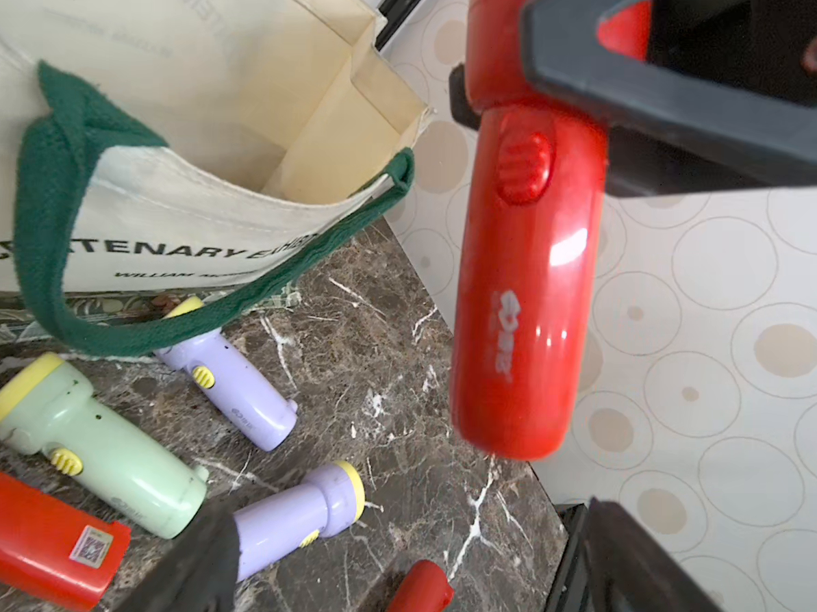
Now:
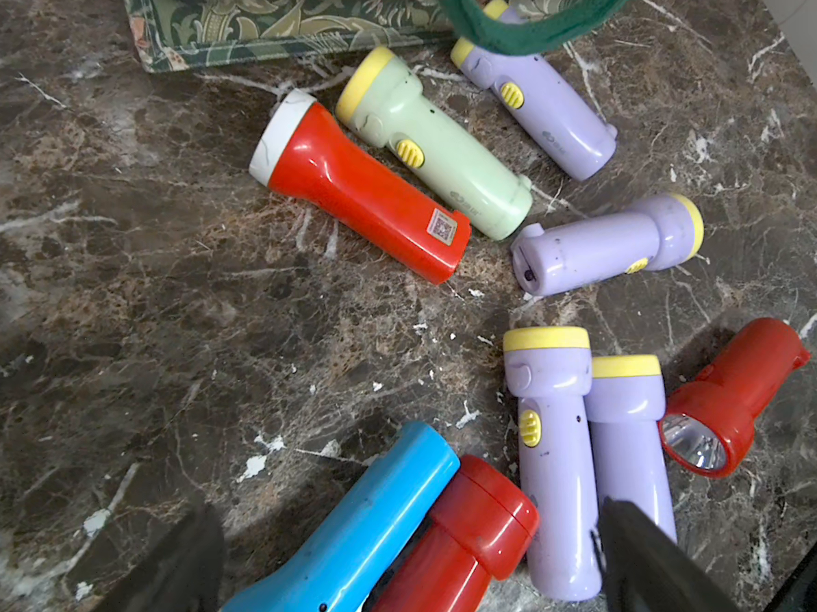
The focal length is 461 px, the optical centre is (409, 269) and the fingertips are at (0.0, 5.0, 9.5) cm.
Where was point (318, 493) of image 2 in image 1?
out of view
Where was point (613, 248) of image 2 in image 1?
[285, 526]
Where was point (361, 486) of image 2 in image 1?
out of view
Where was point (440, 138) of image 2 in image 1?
[105, 442]
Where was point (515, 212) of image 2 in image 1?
[186, 507]
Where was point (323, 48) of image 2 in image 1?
out of view
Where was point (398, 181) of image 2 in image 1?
[42, 500]
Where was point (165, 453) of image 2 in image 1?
out of view
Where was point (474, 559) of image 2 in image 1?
out of view
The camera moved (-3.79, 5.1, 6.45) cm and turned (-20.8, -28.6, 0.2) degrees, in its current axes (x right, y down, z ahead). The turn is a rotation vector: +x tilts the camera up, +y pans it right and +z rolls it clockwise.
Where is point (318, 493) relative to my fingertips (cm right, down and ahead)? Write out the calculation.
Match in image 1: out of view, so can't triangulate
Depth ≈ 22.1 cm
Right of the camera ≈ -4.3 cm
Down from the camera ≈ 10.1 cm
From the fingertips = (right, down, depth) − fingertips = (-4.3, 10.1, 22.1) − (0.0, 5.0, 9.5) = (-4.3, 5.1, 12.6) cm
Is that point where the fingertips would close? no
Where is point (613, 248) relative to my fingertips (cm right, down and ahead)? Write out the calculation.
Match in image 1: (285, 526)
Lens distortion: small
Corrected for the turn = (285, 526) rotated by (20.8, 28.6, -0.2) degrees = (524, 333)
Parallax in x = 524 − 613 = -89 px
Pixels from centre = 524 − 409 = 115 px
Depth = (focal length × move right − pixels from centre × move ahead) / parallax = (461 × (-3.79) − 115 × 6.45) / (-89) = (-1747.19 − 741.75) / (-89) = -2488.94 / (-89) = 28.0 cm
Right of the camera = (x − centre x) × depth / focal length = (613 − 409) × 28.0 / 461 = 12.4 cm
Down from the camera = (y − centre y) × depth / focal length = (248 − 269) × 28.0 / 461 = -1.3 cm
From the fingertips = (right, down, depth) − fingertips = (12.4, -1.3, 28.0) − (0.0, 5.0, 9.5) = (12.4, -6.3, 18.5) cm
Is that point where the fingertips would close? no
